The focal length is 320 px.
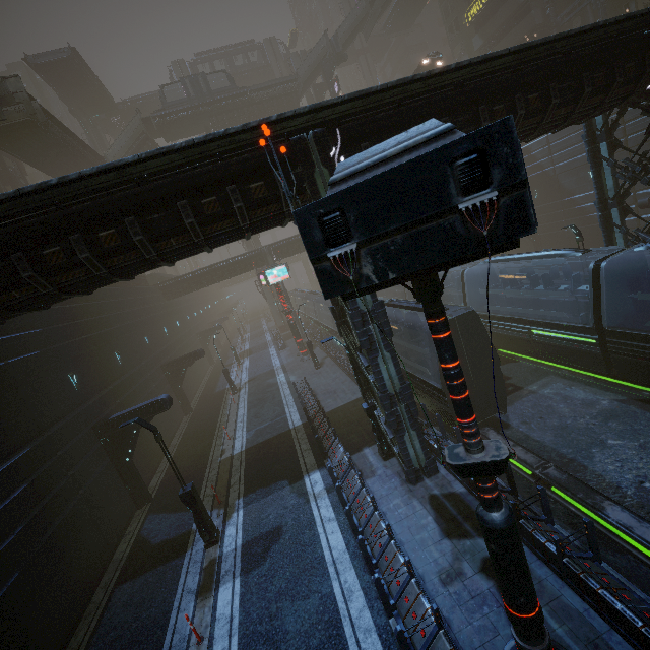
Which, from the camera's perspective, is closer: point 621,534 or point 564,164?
point 621,534

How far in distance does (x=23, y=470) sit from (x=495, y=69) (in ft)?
66.5

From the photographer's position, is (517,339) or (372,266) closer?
(372,266)

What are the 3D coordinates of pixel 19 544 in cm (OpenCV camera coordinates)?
(-946, 681, 1007)

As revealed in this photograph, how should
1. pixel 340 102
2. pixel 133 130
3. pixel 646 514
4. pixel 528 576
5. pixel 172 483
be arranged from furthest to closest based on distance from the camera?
pixel 133 130, pixel 172 483, pixel 646 514, pixel 340 102, pixel 528 576

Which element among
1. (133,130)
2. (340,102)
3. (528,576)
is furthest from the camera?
(133,130)

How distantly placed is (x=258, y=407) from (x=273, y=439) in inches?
230

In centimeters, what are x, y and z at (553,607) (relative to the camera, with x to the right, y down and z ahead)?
(490, 608, 698)

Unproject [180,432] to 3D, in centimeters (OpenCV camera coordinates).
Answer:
(-1113, 824, 2500)

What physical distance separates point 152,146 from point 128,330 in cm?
2679

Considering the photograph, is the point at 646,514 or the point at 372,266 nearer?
the point at 372,266

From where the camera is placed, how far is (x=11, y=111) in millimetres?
24688

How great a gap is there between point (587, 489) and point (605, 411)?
17.4 feet

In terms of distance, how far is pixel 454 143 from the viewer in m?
3.51

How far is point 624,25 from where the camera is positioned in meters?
10.3

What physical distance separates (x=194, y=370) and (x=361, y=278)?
37.4 meters

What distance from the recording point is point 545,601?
7125 mm

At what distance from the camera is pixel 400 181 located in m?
3.76

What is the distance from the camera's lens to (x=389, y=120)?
921cm

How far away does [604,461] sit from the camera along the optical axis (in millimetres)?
11102

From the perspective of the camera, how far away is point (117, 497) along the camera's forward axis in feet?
51.6

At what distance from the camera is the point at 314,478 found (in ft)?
45.8

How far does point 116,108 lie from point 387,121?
59.7 m
